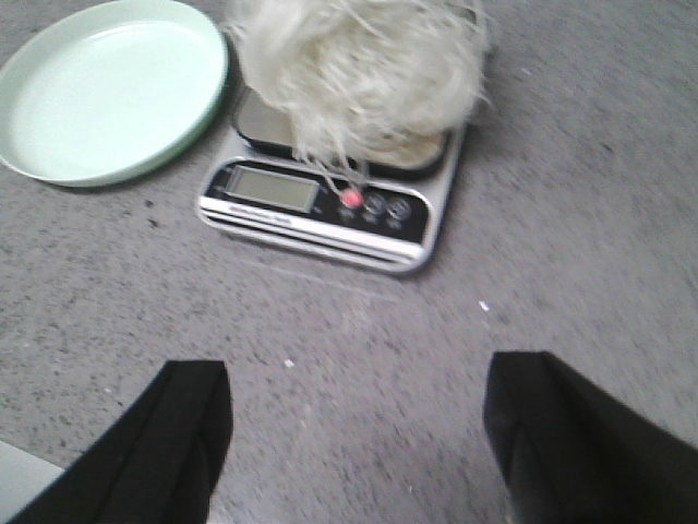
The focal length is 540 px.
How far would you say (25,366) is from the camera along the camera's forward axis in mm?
319

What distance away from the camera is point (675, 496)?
0.06 metres

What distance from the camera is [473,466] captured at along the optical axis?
26.3 cm

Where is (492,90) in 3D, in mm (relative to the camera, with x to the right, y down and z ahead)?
(103, -112, 380)

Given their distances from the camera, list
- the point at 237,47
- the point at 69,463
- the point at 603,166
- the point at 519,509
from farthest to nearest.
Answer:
the point at 237,47 > the point at 603,166 > the point at 69,463 > the point at 519,509

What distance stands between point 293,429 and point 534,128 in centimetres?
24.4

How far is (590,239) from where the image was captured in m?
0.31

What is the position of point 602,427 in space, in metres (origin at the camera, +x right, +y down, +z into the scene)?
(0.038, 0.026, 0.080)

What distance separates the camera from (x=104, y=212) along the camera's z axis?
0.37 meters

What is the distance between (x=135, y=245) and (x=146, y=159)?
2.26 inches

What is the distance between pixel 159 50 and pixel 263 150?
0.16 m

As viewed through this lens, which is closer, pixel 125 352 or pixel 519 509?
pixel 519 509

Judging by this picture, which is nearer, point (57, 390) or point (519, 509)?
point (519, 509)

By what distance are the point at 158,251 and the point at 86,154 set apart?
0.10m

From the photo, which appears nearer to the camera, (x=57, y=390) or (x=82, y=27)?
(x=57, y=390)

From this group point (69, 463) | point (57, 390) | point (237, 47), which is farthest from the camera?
point (237, 47)

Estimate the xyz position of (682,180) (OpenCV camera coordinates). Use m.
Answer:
(0.203, -0.041, 0.326)

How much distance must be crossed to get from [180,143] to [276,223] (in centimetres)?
10.2

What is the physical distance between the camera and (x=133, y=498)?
0.230ft

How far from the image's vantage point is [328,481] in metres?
0.27

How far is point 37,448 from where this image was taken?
294 mm

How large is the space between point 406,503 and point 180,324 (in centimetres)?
16.0

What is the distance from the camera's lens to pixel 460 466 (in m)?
0.26
